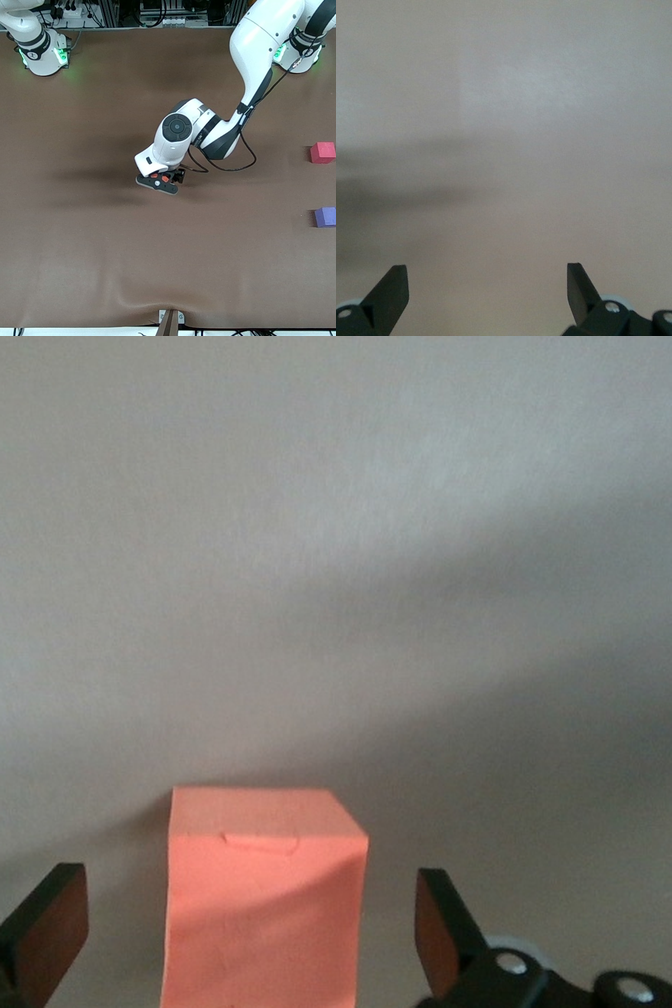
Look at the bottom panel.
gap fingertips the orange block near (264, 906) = 0.4 centimeters
